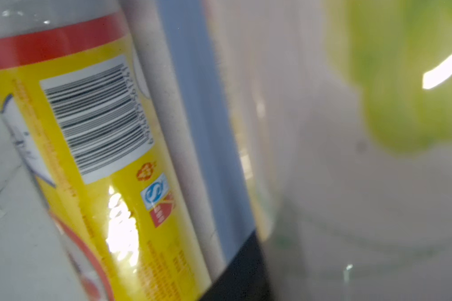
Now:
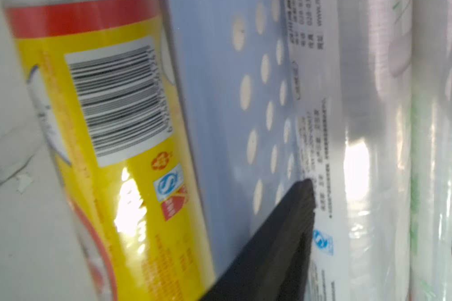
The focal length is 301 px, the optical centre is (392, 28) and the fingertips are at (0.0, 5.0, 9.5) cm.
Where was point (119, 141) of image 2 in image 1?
[102, 157]
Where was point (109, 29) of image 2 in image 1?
[81, 52]
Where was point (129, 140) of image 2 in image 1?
[112, 155]
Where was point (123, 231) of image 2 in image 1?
[114, 243]
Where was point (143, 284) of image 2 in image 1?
[139, 289]
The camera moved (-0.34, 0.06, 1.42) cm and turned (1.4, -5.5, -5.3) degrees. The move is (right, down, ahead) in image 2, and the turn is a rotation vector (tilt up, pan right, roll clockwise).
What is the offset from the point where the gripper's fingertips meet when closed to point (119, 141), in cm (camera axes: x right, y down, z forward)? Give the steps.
Same point in image 1: (102, 157)
Lens distortion: small
Without the rotation = (102, 157) rotated by (-1.4, 5.5, 5.3) degrees = (141, 130)
Disparity in x = 141 - 119 = 22 px
Pixels from centre = 141 - 392 = -251 px
Depth = (focal length * move right - pixels from centre * move ahead) / disparity = (301 * (-0.34) - (-251) * 1.42) / 22 = (-102.34 - (-356.42)) / 22 = 254.08 / 22 = 11.5 cm
Right of the camera: about -10.5 cm
Down from the camera: about 4.0 cm
From the fingertips = (right, down, depth) - fingertips = (-10.5, 4.0, 11.5) - (0.0, 5.0, 9.5) = (-10.5, -1.0, 2.0) cm
Between the fingers? no
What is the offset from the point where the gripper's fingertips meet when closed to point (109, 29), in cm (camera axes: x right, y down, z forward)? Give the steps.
Same point in image 1: (81, 52)
Lens distortion: small
Without the rotation = (81, 52) rotated by (-1.4, 5.5, 5.3) degrees = (134, 32)
Disparity in x = 134 - 109 = 25 px
Pixels from centre = 134 - 392 = -258 px
Depth = (focal length * move right - pixels from centre * move ahead) / disparity = (301 * (-0.34) - (-258) * 1.42) / 25 = (-102.34 - (-366.36)) / 25 = 264.02 / 25 = 10.6 cm
Right of the camera = (x - centre x) * depth / focal length = (109 - 392) * 10.6 / 301 = -10.0 cm
Down from the camera = (y - centre y) * depth / focal length = (29 - 28) * 10.6 / 301 = 0.0 cm
From the fingertips = (right, down, depth) - fingertips = (-10.0, 0.0, 10.6) - (0.0, 5.0, 9.5) = (-10.0, -5.0, 1.1) cm
Between the fingers? no
